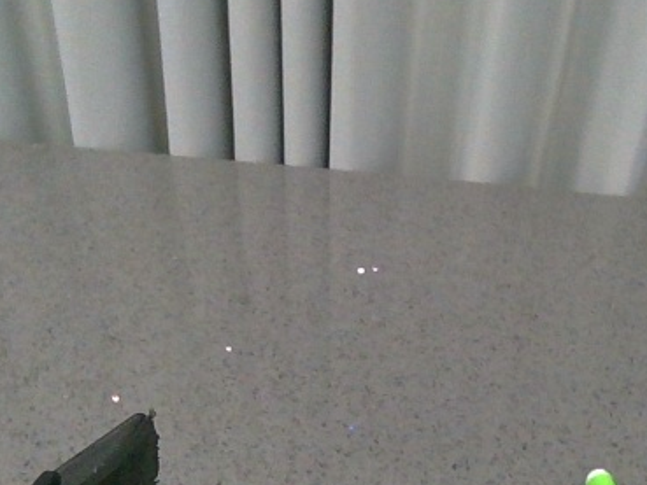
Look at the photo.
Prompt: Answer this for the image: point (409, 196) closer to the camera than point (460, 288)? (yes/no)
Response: No

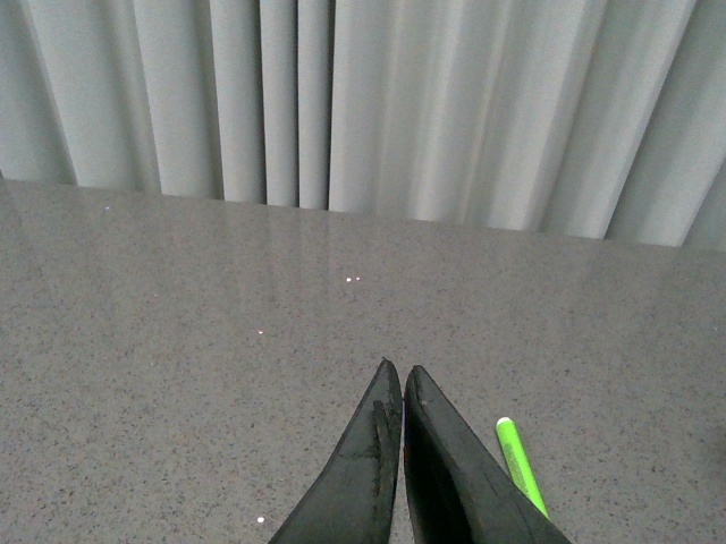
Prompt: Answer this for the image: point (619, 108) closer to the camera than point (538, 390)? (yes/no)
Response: No

